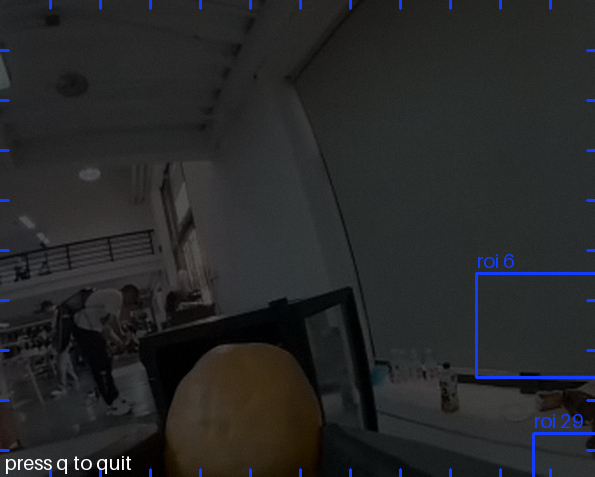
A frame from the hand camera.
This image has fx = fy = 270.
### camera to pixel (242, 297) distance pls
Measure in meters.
2.85 m.

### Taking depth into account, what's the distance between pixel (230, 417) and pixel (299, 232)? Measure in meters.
1.88 m.

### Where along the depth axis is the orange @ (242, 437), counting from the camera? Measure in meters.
0.07 m.

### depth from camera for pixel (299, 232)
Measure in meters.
1.95 m.

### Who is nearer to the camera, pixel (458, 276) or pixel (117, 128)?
Pixel (458, 276).

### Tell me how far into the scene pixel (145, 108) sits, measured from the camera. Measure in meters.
2.26 m.

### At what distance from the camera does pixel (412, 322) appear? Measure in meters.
1.54 m.

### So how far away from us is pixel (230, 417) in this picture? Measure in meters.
0.08 m.

